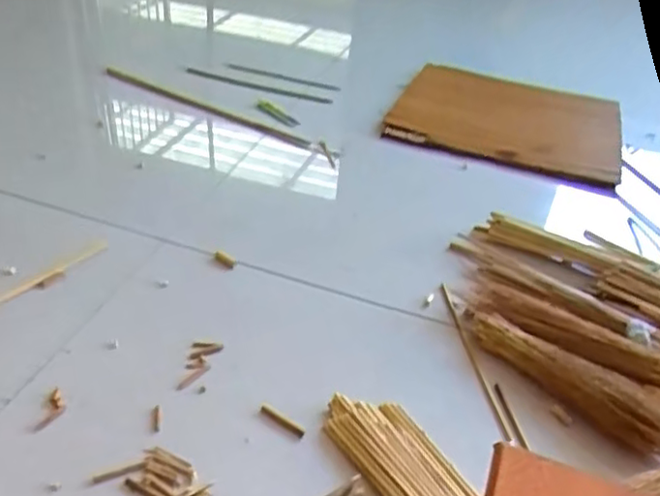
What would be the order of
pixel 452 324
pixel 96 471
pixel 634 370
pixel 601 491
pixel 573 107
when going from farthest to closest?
pixel 573 107
pixel 452 324
pixel 634 370
pixel 96 471
pixel 601 491

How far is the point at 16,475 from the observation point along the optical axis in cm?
69.1

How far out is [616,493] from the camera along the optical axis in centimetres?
46.2

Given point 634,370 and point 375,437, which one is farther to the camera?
point 634,370

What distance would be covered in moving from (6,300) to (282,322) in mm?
372

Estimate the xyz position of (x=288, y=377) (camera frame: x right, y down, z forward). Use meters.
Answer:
(-0.053, 0.166, 0.851)

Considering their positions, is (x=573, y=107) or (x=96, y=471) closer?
(x=96, y=471)

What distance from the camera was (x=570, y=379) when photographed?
0.81m

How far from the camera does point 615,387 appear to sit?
31.34 inches

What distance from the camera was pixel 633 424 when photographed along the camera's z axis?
30.68 inches

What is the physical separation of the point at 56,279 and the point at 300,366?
0.36m

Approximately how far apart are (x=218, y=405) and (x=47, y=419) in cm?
19.0

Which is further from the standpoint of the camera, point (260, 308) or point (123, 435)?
point (260, 308)

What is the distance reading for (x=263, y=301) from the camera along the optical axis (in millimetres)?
906

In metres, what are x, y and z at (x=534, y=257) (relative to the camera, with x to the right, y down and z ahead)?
(0.326, 0.015, 1.057)

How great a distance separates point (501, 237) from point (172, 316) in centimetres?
53.9

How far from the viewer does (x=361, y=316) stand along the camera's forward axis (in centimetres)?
93.3

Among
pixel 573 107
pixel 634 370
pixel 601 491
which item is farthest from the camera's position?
pixel 573 107

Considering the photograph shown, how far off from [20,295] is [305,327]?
0.39m

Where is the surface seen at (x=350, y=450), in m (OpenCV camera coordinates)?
(0.023, 0.226, 0.740)

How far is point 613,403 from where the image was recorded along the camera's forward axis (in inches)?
31.09

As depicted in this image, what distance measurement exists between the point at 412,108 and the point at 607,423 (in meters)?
0.82

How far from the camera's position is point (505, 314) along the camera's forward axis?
0.91 meters
